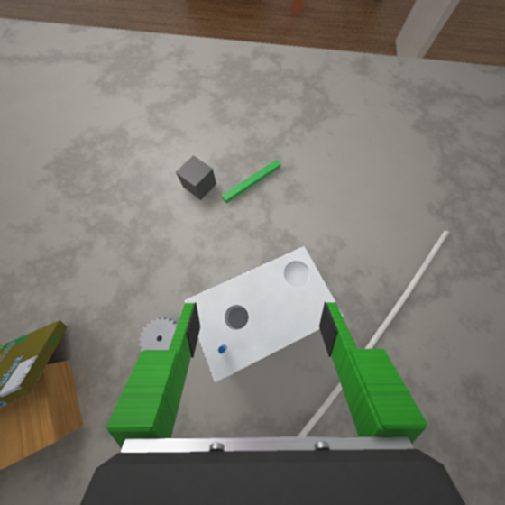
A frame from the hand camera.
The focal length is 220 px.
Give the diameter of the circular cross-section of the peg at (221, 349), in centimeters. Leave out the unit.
0.5
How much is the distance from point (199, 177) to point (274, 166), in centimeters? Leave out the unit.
9.7
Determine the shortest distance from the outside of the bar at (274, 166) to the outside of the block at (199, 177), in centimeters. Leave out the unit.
2.0
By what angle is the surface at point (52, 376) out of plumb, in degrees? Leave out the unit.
0
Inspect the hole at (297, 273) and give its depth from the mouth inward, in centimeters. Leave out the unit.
0.6
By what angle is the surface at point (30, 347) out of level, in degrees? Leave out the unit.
43
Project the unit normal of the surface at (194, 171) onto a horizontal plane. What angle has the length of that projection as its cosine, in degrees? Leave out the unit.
90
